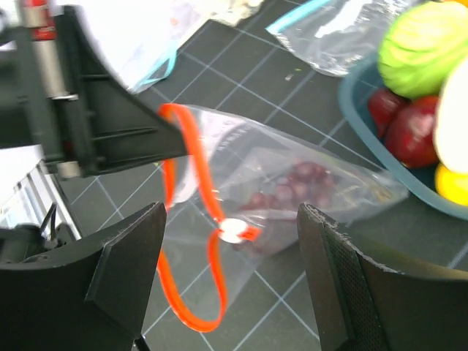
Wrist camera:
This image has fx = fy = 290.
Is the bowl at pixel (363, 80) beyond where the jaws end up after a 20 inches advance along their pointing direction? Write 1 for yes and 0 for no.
0
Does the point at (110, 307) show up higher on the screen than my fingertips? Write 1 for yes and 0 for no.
0.
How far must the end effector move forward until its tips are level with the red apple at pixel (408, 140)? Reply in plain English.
It's 6.1 inches.
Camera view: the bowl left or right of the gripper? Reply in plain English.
Right, judging by the image.
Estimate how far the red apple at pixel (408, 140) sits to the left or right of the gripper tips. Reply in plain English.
I'd say 7.8 inches to the right.
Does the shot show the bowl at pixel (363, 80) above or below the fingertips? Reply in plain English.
In the shot, the bowl at pixel (363, 80) is above the fingertips.
